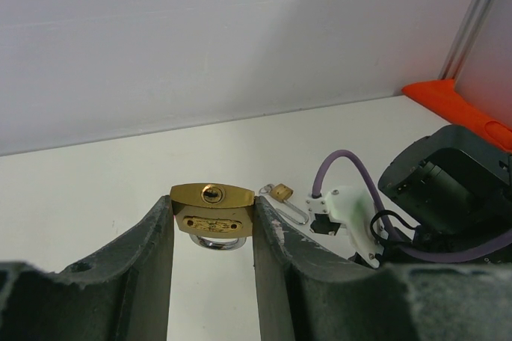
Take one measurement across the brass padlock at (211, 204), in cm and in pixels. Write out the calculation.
True size ≈ 2.4 cm
Edges: (210, 237), (212, 184)
Size in pixels = sqrt((212 - 210)^2 + (237 - 184)^2) = 53 px
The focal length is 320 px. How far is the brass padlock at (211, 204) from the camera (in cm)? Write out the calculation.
Depth = focal length * true size / size in pixels = 320 * 2.4 / 53 = 14.5 cm
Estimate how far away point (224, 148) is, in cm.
65.6
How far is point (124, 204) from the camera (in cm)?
53.8
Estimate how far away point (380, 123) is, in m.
0.71
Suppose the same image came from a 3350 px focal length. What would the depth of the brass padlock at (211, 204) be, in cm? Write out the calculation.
Depth = focal length * true size / size in pixels = 3350 * 2.4 / 53 = 151.7 cm
